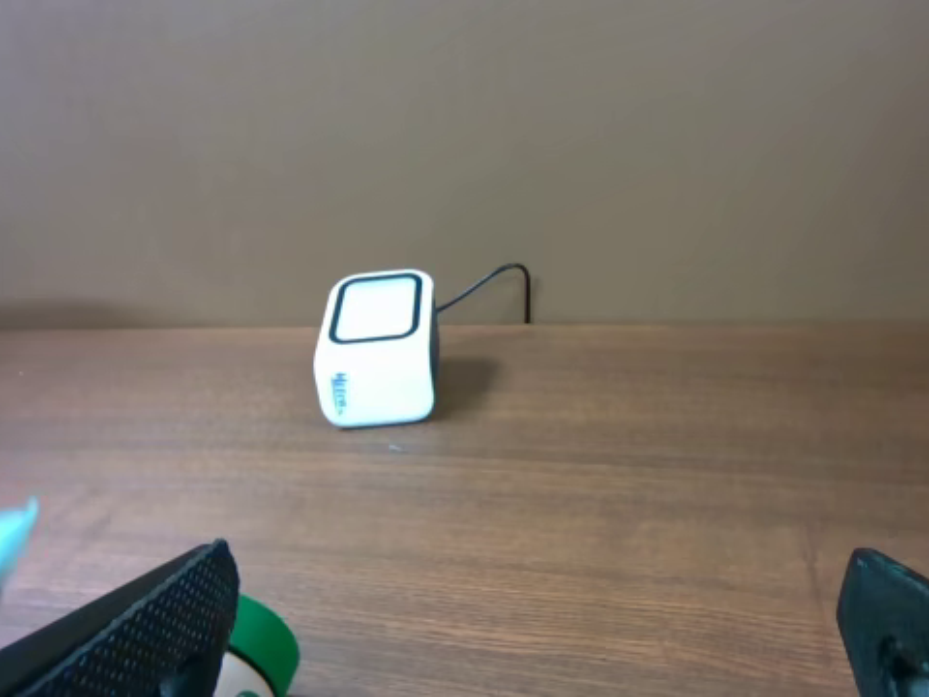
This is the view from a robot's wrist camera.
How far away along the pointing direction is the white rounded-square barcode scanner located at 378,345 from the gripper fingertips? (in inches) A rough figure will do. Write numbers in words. Fourteen inches.
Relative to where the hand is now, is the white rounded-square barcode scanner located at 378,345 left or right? Left.
